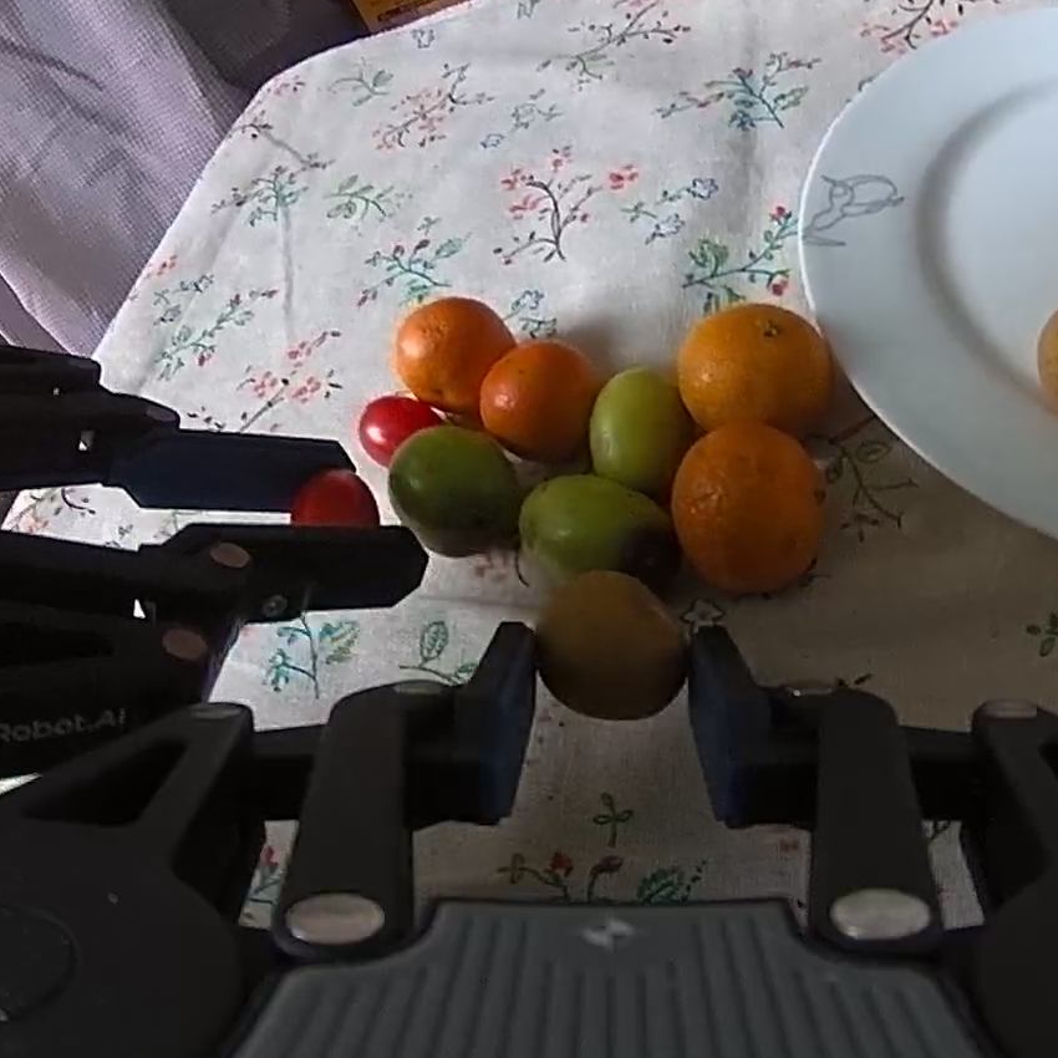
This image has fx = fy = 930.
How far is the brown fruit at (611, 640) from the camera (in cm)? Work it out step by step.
True span ≈ 2.4 cm
Edges: (611, 571), (611, 721)
Span in the image = 721 - 571 = 150 px
Depth = focal length * true span / span in the image = 930 * 2.4 / 150 = 14.9 cm
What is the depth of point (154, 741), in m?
0.08
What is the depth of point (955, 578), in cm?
17.6
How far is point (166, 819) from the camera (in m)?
0.07
